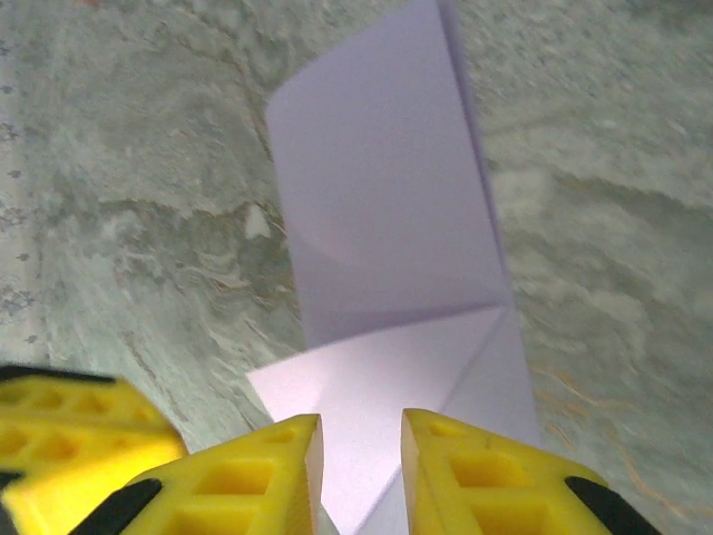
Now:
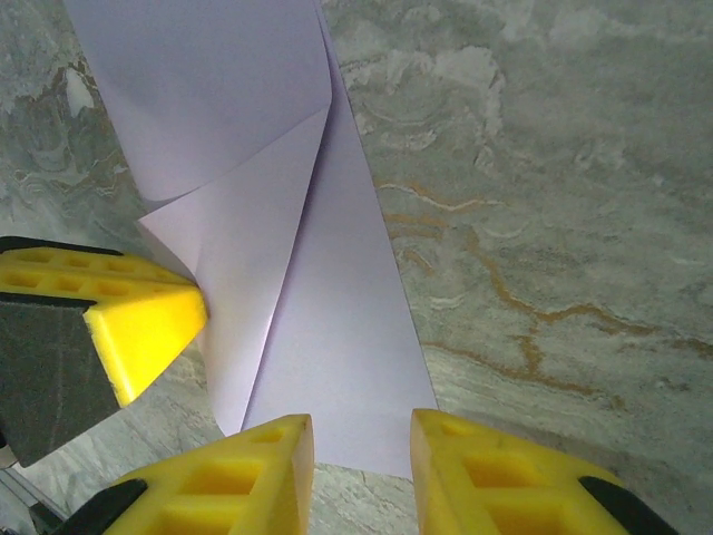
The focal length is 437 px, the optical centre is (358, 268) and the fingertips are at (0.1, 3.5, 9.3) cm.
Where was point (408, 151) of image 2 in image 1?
[561, 351]
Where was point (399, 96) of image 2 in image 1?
[559, 311]
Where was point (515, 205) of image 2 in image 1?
[652, 416]
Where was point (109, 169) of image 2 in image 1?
[272, 286]
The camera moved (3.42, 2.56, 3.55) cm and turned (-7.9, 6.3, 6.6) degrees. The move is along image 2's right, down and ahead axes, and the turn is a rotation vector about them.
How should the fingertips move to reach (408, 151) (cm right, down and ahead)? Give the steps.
In image 1: (561, 351)
Lens distortion: small
With the camera's turn undone = (561, 351) rotated by (7.9, -6.3, -6.6) degrees = (507, 268)
Parallax in y = 268 - 151 = 117 px
Pixels from centre = 268 - 268 = 0 px
Depth = (focal length * move down - pixels from centre * move ahead) / parallax = (437 * 2.56 - 0 * 3.55) / 117 = (1118.72 - 0) / 117 = 1118.72 / 117 = 9.6 cm
Right of the camera = (x - centre x) * depth / focal length = (408 - 358) * 9.6 / 437 = 1.1 cm
Down from the camera = (y - centre y) * depth / focal length = (151 - 268) * 9.6 / 437 = -2.6 cm
From the fingertips = (right, down, depth) - fingertips = (1.1, -2.6, 9.6) - (0.1, 3.5, 9.3) = (1.0, -6.1, 0.3) cm
Between the fingers? no
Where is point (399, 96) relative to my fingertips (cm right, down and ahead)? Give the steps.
In image 1: (559, 311)
Lens distortion: small
With the camera's turn undone = (559, 311) rotated by (7.9, -6.3, -6.6) degrees = (503, 230)
Parallax in y = 230 - 96 = 134 px
Pixels from centre = 230 - 268 = -38 px
Depth = (focal length * move down - pixels from centre * move ahead) / parallax = (437 * 2.56 - (-38) * 3.55) / 134 = (1118.72 - (-134.9)) / 134 = 1253.62 / 134 = 9.4 cm
Right of the camera = (x - centre x) * depth / focal length = (399 - 358) * 9.4 / 437 = 0.9 cm
Down from the camera = (y - centre y) * depth / focal length = (96 - 268) * 9.4 / 437 = -3.7 cm
From the fingertips = (right, down, depth) - fingertips = (0.9, -3.7, 9.4) - (0.1, 3.5, 9.3) = (0.8, -7.2, 0.1) cm
Between the fingers? no
